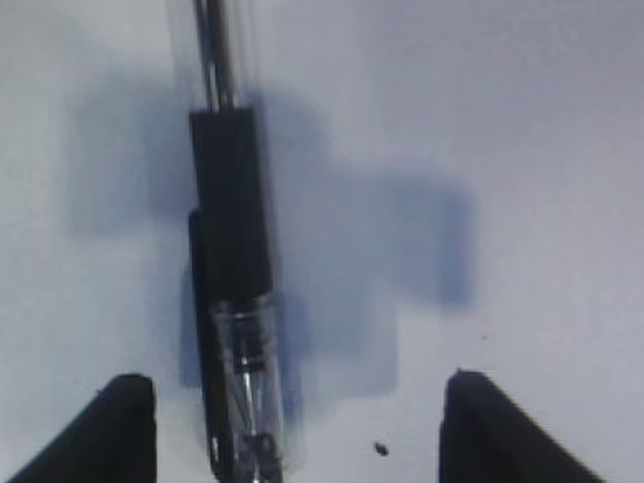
From this vantage point, how far off is the surface at <272, 229> in metres? Tell me briefly. Seen from the camera, the surface at <272, 229> lies at a depth of 0.132 meters.
From this vantage point, how far off is the surface at <113, 202> in metres? Tell me briefly. Seen from the camera, the surface at <113, 202> lies at a depth of 0.128 meters.
From this vantage point, how far off is the surface at <366, 386> in metres? Tell me briefly. Seen from the camera, the surface at <366, 386> lies at a depth of 0.141 meters.
From this vantage point, how far off is the surface at <320, 116> in metres? Tell me briefly. Seen from the camera, the surface at <320, 116> lies at a depth of 0.128 meters.
From this vantage point, how far off is the surface at <497, 108> in metres? Tell me briefly. Seen from the camera, the surface at <497, 108> lies at a depth of 0.130 meters.
